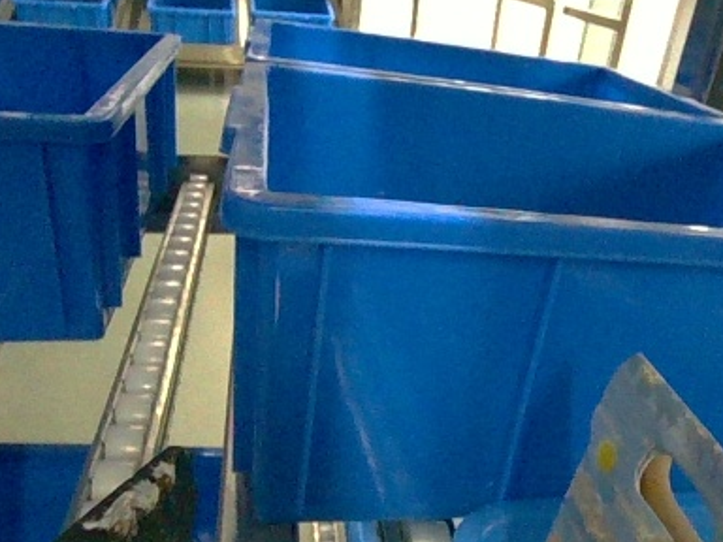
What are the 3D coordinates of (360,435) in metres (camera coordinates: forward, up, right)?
(0.347, -0.076, 0.000)

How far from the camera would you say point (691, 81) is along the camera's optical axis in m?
0.818

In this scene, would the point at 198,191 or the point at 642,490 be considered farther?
the point at 198,191

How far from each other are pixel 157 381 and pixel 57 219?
12.9 centimetres

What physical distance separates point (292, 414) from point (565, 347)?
0.125 meters

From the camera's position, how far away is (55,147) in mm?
517

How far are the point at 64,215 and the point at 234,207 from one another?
29.0cm

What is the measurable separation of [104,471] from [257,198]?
0.244 m

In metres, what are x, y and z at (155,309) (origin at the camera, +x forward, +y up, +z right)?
(0.659, -0.033, -0.171)

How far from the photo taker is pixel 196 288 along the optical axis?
720 mm

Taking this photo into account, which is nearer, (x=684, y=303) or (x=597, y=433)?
(x=597, y=433)

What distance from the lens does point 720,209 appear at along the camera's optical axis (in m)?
0.685

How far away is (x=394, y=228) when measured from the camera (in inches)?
11.66

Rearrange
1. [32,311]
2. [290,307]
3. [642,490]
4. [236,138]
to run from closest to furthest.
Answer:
1. [642,490]
2. [290,307]
3. [236,138]
4. [32,311]

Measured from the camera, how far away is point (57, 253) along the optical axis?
551 millimetres

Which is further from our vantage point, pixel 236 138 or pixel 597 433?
pixel 236 138

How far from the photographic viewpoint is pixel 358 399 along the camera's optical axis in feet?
1.106

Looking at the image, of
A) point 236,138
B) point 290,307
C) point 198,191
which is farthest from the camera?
point 198,191

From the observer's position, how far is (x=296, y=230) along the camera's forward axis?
0.292 metres

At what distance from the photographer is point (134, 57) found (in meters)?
0.876

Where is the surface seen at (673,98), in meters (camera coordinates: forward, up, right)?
(0.782, 0.185, 0.333)

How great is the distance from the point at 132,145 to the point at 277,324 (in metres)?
0.389

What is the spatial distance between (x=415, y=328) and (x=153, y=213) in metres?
0.615
